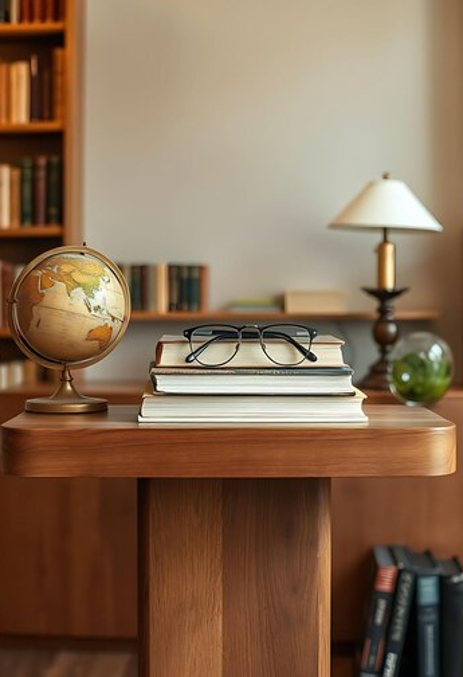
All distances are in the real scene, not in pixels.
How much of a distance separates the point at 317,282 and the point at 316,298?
0.47 ft

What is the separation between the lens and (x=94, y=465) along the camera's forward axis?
146cm

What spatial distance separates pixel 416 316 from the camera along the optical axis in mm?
3498

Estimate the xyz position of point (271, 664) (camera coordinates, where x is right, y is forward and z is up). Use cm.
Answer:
(6, 166, -52)

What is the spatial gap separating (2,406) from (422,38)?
1900 millimetres

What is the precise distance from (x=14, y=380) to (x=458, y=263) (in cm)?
160

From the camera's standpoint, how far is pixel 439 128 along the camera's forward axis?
3640 millimetres

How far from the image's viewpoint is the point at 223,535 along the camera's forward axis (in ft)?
5.40

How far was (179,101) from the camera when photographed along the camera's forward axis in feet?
12.1

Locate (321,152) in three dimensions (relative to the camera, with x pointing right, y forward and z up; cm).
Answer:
(31, 366, 65)

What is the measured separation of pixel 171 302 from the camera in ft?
11.7

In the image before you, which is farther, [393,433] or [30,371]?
[30,371]

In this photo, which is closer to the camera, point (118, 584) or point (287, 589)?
point (287, 589)

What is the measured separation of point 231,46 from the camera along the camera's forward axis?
12.1ft

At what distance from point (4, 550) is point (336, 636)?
3.54ft

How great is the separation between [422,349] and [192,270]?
0.88 metres

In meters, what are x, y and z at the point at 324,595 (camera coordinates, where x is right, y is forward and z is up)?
(0.15, 1.66, -0.41)

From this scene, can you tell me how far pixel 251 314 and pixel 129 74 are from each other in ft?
3.19

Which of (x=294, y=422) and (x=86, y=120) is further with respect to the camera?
(x=86, y=120)

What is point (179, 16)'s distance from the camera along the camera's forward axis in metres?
3.69

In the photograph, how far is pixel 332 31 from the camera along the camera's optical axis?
3.66m
